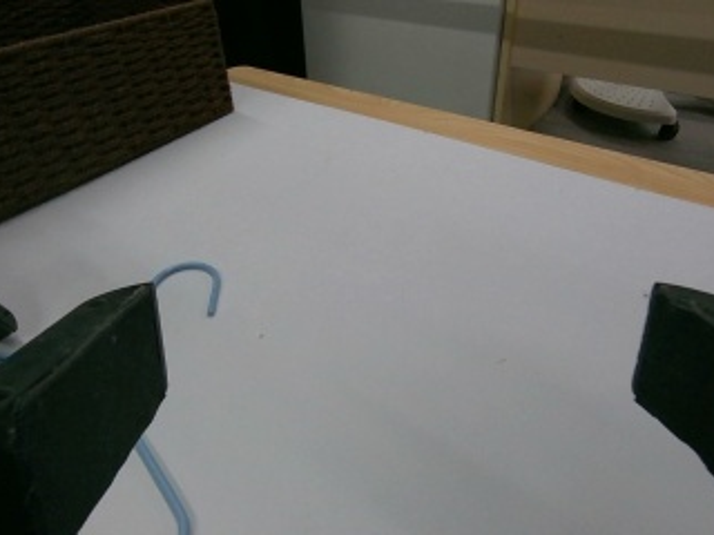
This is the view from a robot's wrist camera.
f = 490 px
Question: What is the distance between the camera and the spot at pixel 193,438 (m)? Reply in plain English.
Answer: The z-distance from the camera to the spot at pixel 193,438 is 0.239 metres.

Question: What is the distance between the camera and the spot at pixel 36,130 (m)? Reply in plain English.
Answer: The z-distance from the camera to the spot at pixel 36,130 is 0.394 metres.

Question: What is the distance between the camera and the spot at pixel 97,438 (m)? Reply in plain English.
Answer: The z-distance from the camera to the spot at pixel 97,438 is 0.070 metres.

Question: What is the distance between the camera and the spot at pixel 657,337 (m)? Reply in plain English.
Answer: The z-distance from the camera to the spot at pixel 657,337 is 0.088 metres.

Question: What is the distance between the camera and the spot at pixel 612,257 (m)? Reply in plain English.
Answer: The z-distance from the camera to the spot at pixel 612,257 is 0.324 metres.

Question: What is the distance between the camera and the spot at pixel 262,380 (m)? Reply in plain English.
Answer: The z-distance from the camera to the spot at pixel 262,380 is 0.263 metres.

